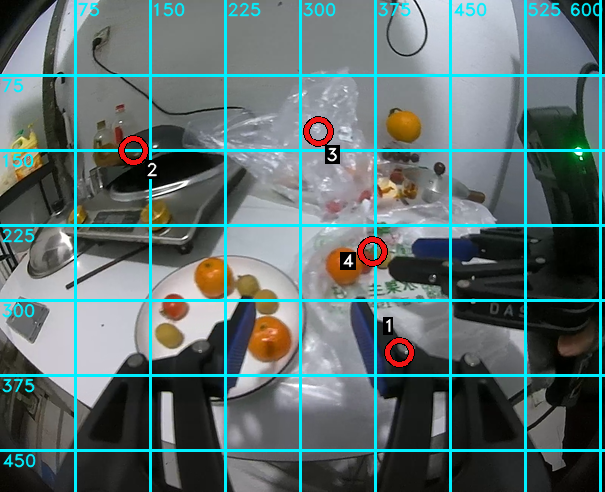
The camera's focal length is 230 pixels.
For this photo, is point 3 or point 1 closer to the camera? point 1
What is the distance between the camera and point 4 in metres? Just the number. 0.326
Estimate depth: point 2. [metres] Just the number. 0.278
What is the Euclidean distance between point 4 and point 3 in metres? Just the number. 0.220
